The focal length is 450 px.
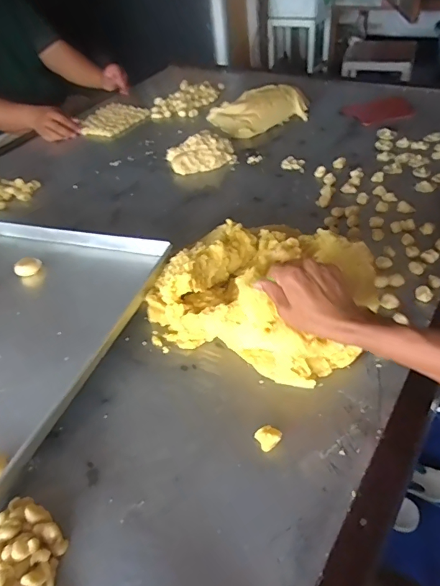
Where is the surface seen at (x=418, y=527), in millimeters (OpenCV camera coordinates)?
(444, 526, 1000)

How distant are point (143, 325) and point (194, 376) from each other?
4.88 inches

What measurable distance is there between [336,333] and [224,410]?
0.173 meters

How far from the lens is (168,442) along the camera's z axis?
52.6cm

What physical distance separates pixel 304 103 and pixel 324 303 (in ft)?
2.785

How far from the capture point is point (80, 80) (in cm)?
136.5

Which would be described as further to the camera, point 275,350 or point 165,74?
point 165,74

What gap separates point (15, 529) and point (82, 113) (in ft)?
4.387

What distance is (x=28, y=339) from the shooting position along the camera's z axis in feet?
2.139

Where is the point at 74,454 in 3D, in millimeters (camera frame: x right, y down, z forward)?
(-170, 189, 523)

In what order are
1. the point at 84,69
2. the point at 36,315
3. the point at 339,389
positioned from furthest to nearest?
the point at 84,69
the point at 36,315
the point at 339,389

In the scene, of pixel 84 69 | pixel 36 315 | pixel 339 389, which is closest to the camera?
pixel 339 389

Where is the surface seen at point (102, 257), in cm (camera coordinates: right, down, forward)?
(-19.7, -5.9, 75.2)

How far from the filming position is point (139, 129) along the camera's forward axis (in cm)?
118.6

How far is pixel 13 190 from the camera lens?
0.980 m

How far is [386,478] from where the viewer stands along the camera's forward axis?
46.6 cm

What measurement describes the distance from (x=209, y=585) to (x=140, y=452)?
6.16 inches

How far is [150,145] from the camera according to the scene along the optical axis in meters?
1.096

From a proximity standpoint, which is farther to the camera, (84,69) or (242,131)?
(84,69)

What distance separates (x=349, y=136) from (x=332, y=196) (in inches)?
11.86

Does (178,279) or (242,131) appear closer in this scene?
(178,279)

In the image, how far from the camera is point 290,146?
3.450 ft

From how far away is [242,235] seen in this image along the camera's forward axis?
2.286ft
